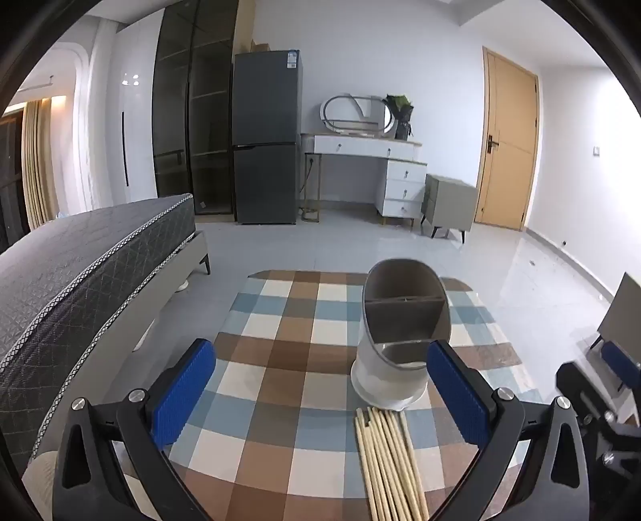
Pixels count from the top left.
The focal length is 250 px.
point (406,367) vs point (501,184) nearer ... point (406,367)
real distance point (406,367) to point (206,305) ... 0.989 m
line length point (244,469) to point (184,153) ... 2.159 m
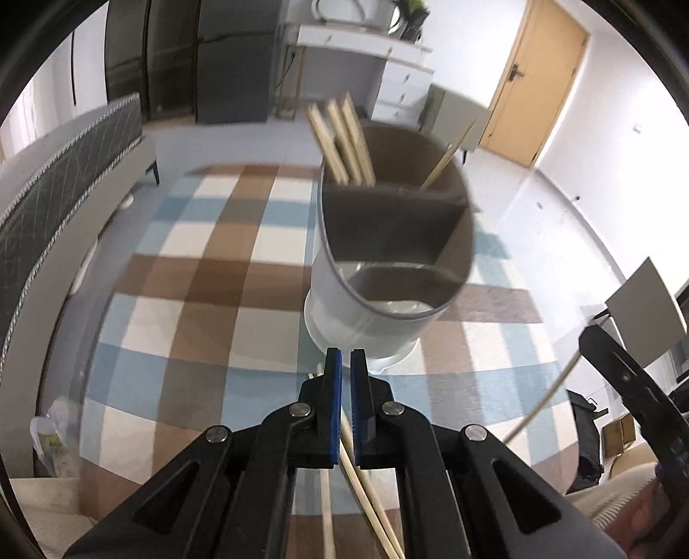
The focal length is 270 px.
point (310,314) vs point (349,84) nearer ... point (310,314)
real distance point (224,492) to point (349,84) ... 2.358 m
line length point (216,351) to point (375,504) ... 0.197 m
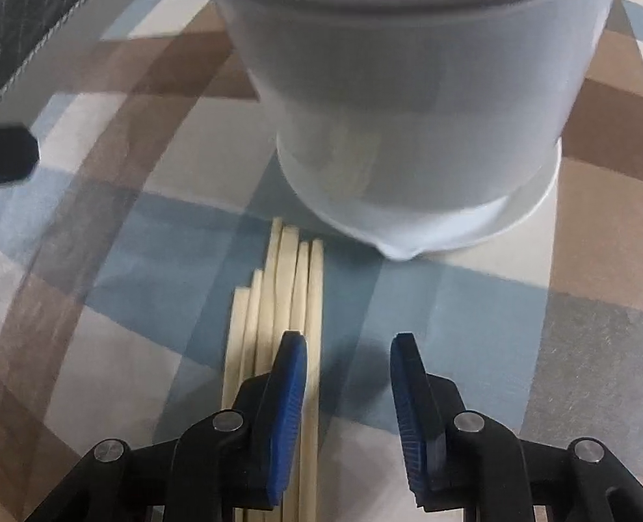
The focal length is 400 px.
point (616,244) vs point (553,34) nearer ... point (553,34)
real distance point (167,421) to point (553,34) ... 0.166 m
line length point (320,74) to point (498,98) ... 0.037 m
